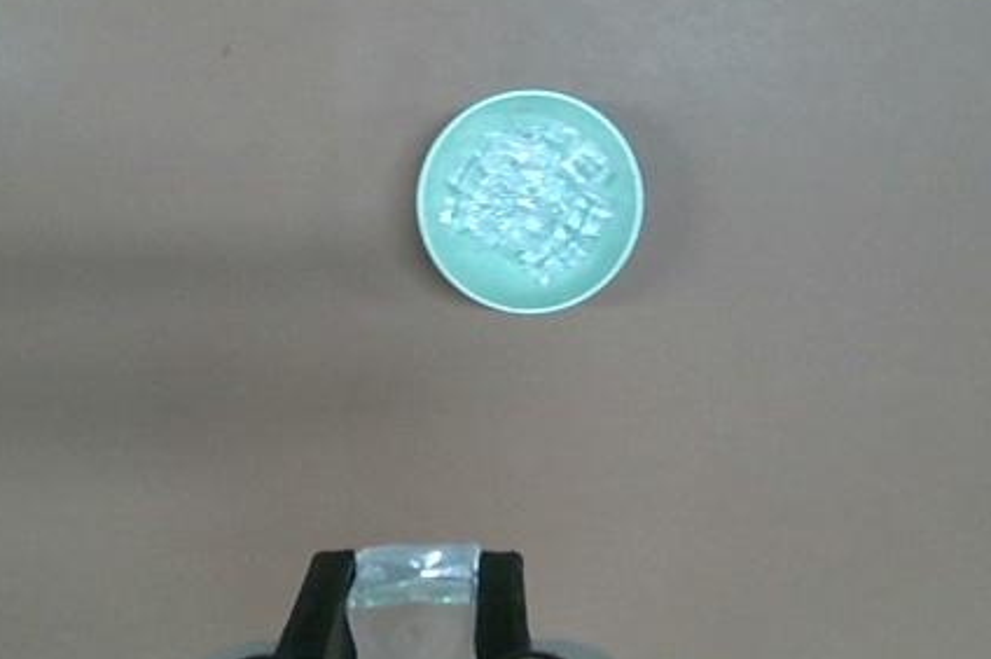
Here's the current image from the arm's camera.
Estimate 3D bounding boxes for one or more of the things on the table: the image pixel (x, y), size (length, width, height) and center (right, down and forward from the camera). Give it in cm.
1. light green bowl: [491, 279], [13.6, 13.4, 4.3], [2.1, -7.9, 57.0] cm

